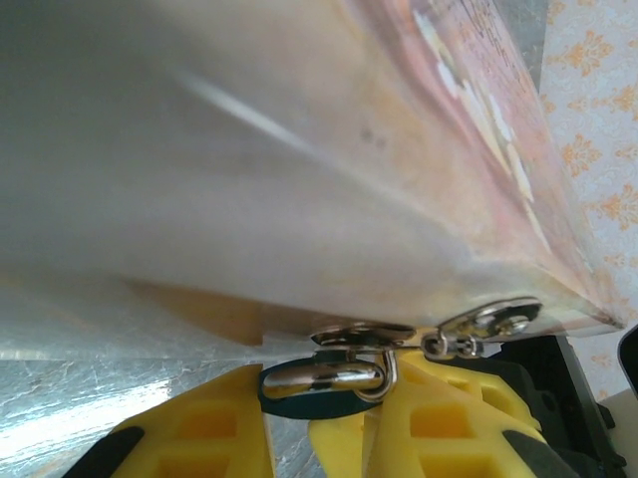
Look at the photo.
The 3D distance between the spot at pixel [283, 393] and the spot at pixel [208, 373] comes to 13.6 cm.
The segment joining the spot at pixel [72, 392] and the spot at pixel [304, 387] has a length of 12.6 cm.
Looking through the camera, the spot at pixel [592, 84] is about 53.8 cm away.
